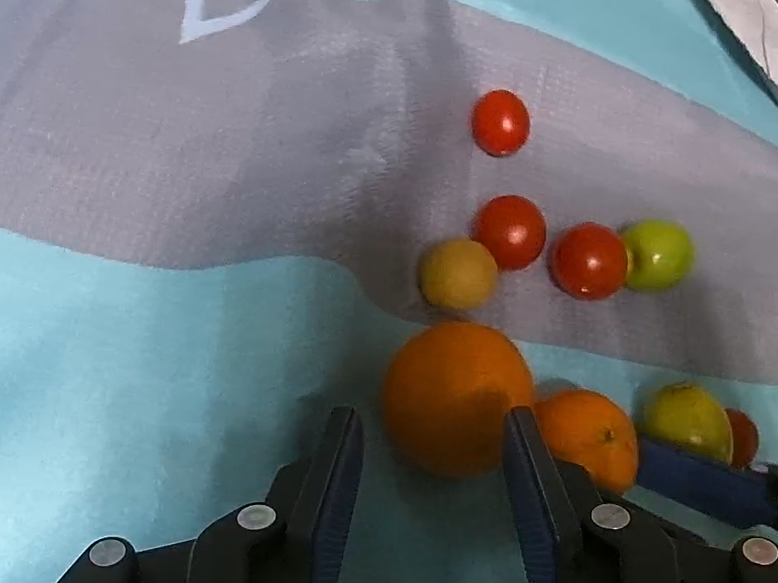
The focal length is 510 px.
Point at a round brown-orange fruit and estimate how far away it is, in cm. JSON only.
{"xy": [452, 385], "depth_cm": 13.3}
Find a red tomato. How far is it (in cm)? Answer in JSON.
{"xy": [508, 228], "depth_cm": 18.6}
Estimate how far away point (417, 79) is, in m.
0.187
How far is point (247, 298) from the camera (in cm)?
13.9
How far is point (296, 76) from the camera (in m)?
0.192
